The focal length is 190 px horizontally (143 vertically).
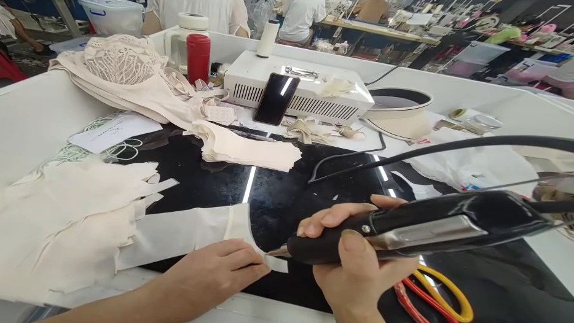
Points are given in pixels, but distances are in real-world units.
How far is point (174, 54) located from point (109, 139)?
49.4 centimetres

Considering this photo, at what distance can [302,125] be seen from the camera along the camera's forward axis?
1.789 ft

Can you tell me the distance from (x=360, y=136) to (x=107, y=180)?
0.614 meters

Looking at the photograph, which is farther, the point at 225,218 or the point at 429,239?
the point at 225,218

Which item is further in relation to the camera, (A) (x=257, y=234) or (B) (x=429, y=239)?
(A) (x=257, y=234)

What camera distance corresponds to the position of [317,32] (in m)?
2.689

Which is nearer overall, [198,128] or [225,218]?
[225,218]

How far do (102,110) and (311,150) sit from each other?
0.508 m

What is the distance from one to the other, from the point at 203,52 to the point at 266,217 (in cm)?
58.0

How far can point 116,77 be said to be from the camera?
10.68 inches

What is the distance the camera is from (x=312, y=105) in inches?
22.12

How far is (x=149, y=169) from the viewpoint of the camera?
11.30 inches

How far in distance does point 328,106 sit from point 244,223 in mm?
461

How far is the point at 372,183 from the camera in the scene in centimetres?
48.9

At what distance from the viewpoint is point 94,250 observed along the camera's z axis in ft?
0.590

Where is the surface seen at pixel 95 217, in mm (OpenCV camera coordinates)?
(-248, 101, 191)

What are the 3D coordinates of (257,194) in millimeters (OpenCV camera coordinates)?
(-56, 79, 348)

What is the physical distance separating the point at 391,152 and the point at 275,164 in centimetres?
33.0

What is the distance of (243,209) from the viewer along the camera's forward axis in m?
0.316

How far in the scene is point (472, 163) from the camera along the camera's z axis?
1.800 feet

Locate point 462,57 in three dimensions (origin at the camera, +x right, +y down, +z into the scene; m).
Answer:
(3.151, -2.642, 4.730)
